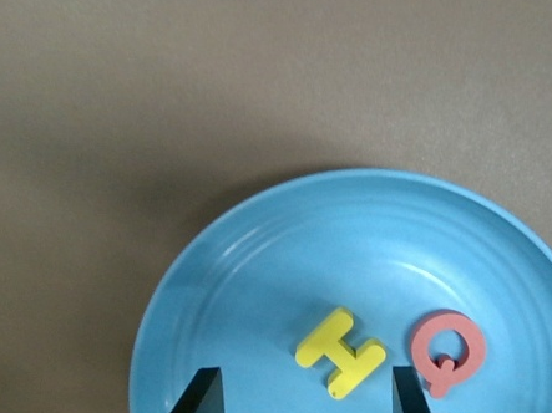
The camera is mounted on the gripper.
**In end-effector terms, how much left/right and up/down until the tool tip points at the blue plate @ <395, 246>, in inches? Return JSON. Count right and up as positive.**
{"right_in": 1.4, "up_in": 1.6}

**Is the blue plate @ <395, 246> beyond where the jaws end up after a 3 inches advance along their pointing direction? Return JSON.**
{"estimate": false}

